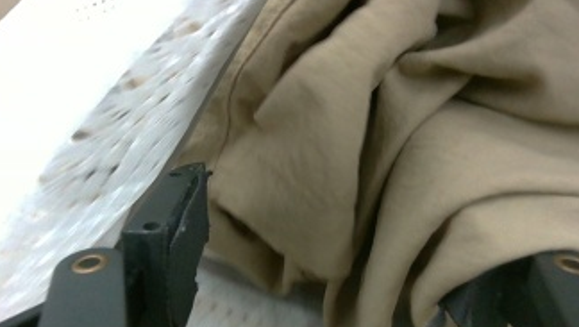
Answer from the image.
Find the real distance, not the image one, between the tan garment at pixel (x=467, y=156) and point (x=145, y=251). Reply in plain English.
Measured in 3D, the distance from the tan garment at pixel (x=467, y=156) to point (x=145, y=251) is 6.8 centimeters.
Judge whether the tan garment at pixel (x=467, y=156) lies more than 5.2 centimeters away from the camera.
Yep
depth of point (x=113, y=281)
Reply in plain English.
Measured from the camera, point (x=113, y=281) is 6.4 centimeters away.
